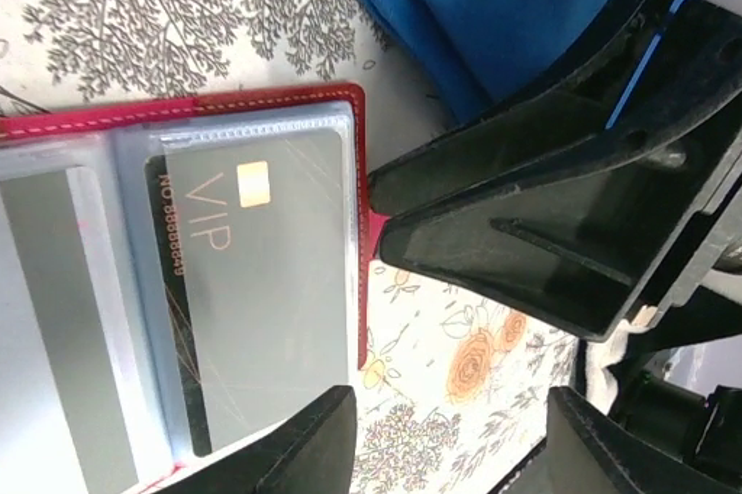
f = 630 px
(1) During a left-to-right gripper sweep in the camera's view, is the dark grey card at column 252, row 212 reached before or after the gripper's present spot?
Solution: before
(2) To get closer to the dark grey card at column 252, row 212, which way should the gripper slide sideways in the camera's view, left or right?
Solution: left
